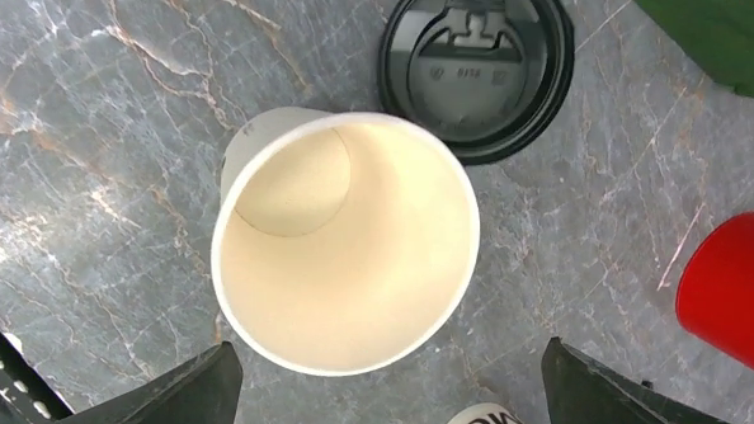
Is the white paper cup located at <348, 238> on the gripper's right or left side? -> left
Fingertips to the black lid located at <475, 66>: how far? (Unit: m) -> 0.188
